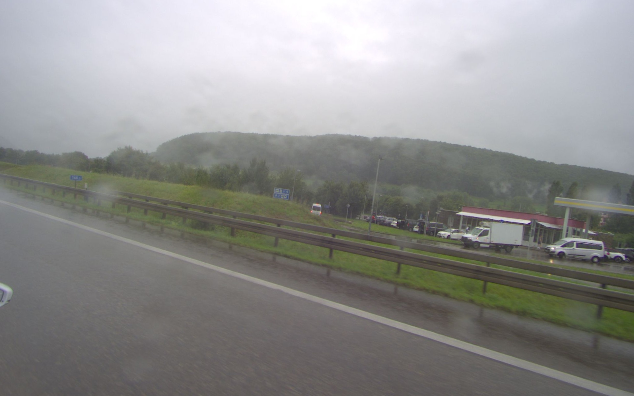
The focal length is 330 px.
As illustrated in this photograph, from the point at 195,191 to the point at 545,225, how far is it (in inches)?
1874

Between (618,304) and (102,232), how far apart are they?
11.8 meters

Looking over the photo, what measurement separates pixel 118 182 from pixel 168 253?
1745cm

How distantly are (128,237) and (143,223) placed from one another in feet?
16.2

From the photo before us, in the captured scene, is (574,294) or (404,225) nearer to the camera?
(574,294)

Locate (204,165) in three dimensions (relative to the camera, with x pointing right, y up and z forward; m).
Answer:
(-19.28, 6.69, 55.06)

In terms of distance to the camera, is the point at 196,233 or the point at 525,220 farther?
the point at 525,220

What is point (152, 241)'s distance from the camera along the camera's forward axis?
28.1 ft

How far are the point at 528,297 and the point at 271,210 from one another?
10.3 m

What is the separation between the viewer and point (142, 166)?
68937mm

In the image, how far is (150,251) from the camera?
741cm

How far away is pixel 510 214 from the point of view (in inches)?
1893

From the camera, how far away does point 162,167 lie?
72492 mm

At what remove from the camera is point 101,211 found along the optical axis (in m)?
14.6

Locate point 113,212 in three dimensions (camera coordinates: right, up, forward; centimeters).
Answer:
(-889, -23, 1415)

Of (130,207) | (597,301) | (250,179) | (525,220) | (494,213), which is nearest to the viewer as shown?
(597,301)

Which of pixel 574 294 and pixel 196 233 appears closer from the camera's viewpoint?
pixel 574 294

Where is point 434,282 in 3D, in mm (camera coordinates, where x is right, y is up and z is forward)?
(2864, -1802, 8073)

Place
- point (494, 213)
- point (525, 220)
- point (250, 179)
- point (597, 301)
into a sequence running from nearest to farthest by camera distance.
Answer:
point (597, 301)
point (525, 220)
point (494, 213)
point (250, 179)

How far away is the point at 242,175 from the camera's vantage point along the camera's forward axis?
202 ft

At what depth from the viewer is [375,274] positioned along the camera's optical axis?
808 cm

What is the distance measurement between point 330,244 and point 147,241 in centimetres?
482

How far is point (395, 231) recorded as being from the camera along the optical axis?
44945 millimetres
